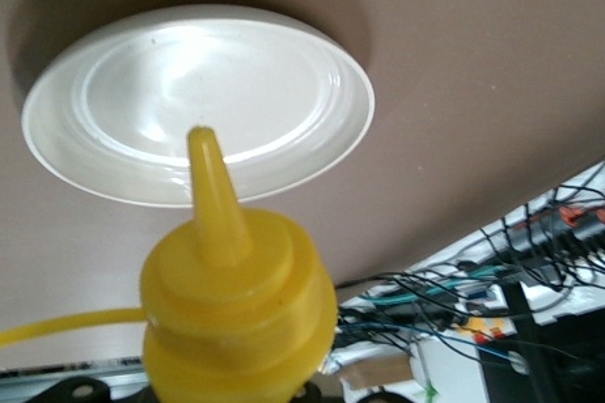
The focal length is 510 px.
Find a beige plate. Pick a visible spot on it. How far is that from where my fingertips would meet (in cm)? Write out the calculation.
Where the fingertips would meet: at (266, 352), depth ≈ 16.4 cm
Beige plate: at (198, 100), depth ≈ 30.3 cm
Ahead = object depth - fingertip depth = 30.3 - 16.4 = 13.9 cm
Right of the fingertips ≈ -4.9 cm
Down from the fingertips ≈ -10.1 cm
Distance = √(ahead² + right² + down²) = √(13.9² + (-4.9)² + (-10.1)²) = 17.9 cm
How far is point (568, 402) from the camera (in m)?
0.715
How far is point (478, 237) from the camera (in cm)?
73.9
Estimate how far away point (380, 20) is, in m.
0.278
